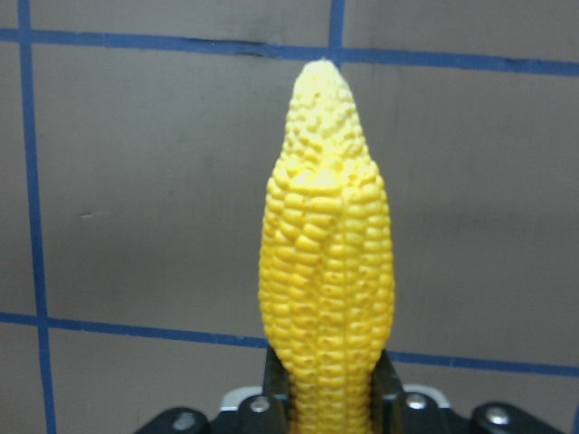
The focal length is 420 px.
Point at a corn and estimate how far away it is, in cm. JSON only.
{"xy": [327, 279], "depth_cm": 12.7}
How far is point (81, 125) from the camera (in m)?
0.330
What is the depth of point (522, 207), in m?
0.317
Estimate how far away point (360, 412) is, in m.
0.135
